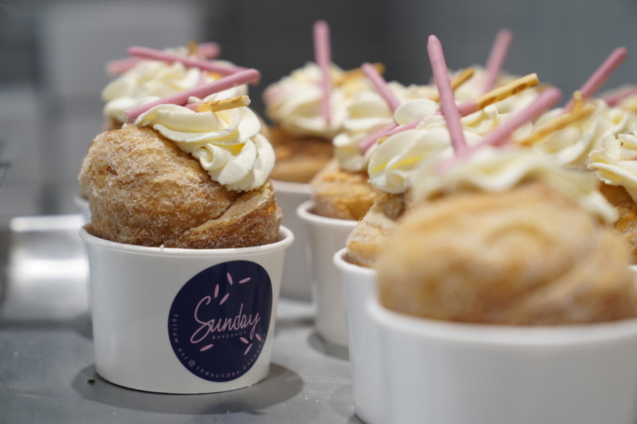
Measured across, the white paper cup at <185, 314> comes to 0.081 meters.
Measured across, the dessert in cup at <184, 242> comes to 0.092 meters.
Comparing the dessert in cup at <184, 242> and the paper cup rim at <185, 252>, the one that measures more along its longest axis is the dessert in cup.
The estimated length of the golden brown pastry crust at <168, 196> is 0.091 meters.
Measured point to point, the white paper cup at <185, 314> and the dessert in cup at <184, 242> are 0.032 meters apart.
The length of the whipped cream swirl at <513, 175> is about 0.063 meters.
